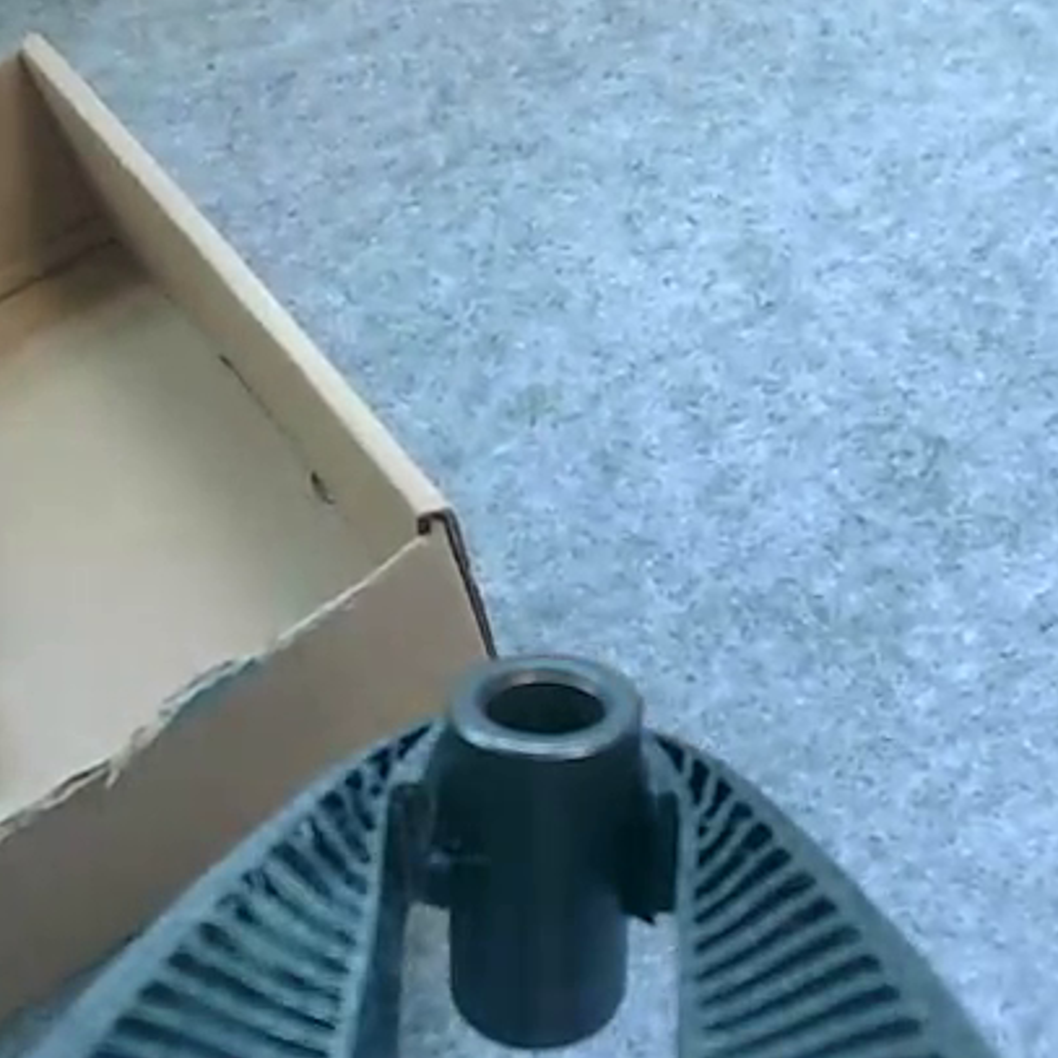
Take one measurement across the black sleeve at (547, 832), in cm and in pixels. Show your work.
Real size ≈ 4.1 cm
Opposite edges: (547, 656), (547, 1048)
Apparent size = 1048 − 656 = 392 px
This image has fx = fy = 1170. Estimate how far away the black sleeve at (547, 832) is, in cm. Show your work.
Depth = focal length × real size ÷ apparent size = 1170 × 4.1 ÷ 392 = 12.2 cm
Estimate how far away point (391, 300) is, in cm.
25.6
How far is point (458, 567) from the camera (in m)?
0.171
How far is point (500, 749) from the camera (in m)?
0.111
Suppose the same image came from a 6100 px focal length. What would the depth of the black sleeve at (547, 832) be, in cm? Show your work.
Depth = focal length × real size ÷ apparent size = 6100 × 4.1 ÷ 392 = 63.8 cm
